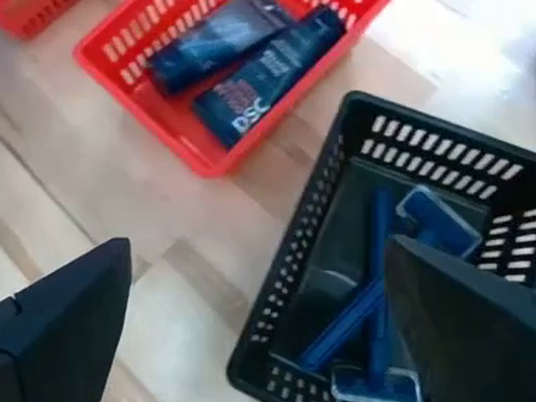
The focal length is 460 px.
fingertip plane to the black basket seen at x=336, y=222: 146mm
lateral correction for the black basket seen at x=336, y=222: Right
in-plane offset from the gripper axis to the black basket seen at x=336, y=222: Right 54mm / down 58mm
